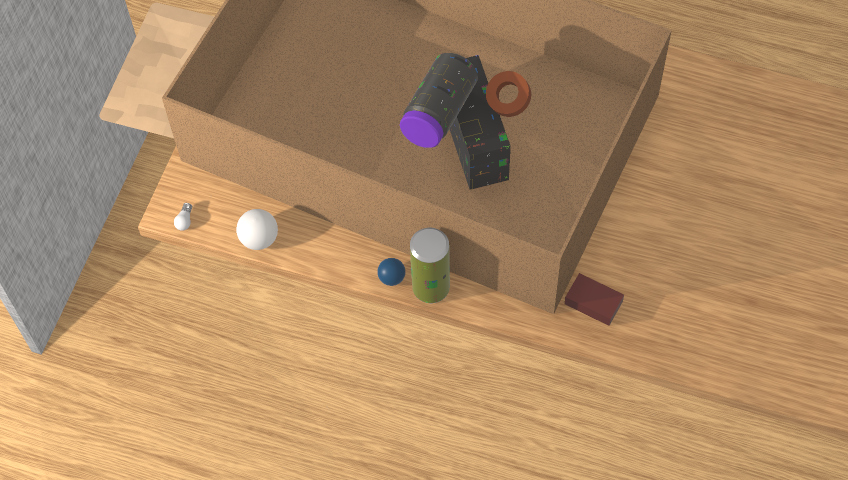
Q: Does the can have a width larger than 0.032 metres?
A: yes
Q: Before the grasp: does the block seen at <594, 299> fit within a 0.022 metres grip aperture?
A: no
